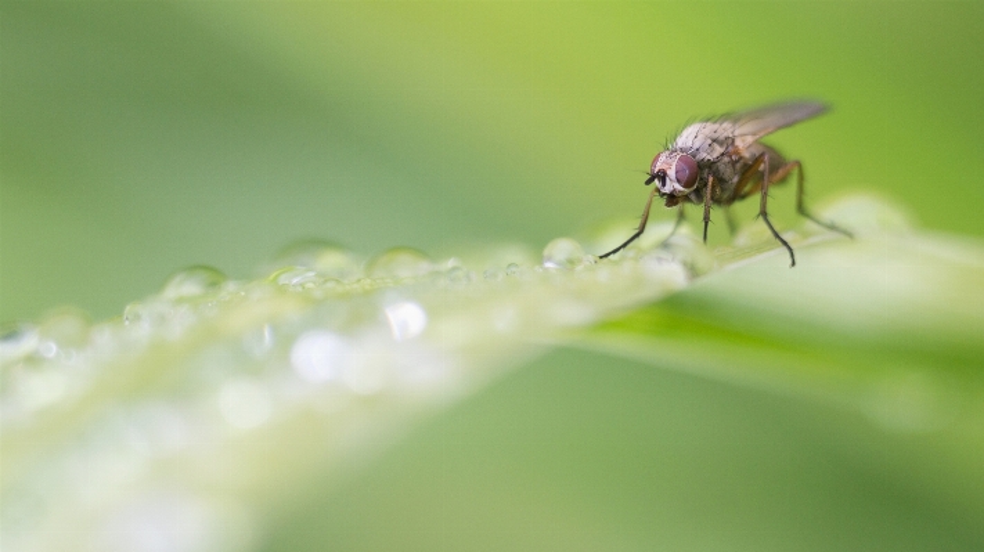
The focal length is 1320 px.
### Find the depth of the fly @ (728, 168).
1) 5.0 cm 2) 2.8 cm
1

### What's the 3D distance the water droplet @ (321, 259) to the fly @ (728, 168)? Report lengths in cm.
1.9 cm

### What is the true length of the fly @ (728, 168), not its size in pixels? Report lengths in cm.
1.0 cm

